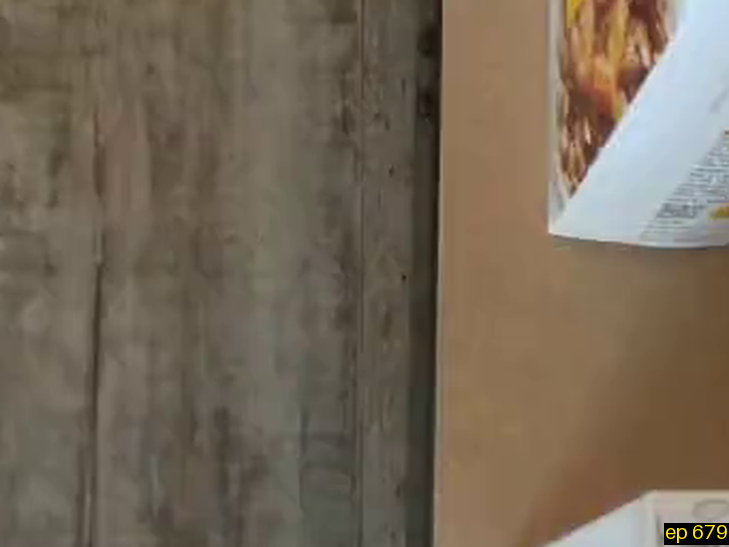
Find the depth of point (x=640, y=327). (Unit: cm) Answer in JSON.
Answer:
{"answer_cm": 36.8}
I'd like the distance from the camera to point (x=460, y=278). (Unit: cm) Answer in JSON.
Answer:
{"answer_cm": 37.2}
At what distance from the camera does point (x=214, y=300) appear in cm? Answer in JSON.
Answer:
{"answer_cm": 44.2}
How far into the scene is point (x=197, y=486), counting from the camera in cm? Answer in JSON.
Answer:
{"answer_cm": 42.3}
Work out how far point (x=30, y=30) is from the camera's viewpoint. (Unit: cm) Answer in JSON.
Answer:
{"answer_cm": 46.7}
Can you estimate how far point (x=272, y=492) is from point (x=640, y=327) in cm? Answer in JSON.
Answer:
{"answer_cm": 13.6}
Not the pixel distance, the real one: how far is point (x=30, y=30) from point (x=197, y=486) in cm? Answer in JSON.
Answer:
{"answer_cm": 16.9}
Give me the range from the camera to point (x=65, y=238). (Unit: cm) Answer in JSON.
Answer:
{"answer_cm": 44.6}
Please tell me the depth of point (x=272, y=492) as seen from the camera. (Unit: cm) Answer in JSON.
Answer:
{"answer_cm": 42.4}
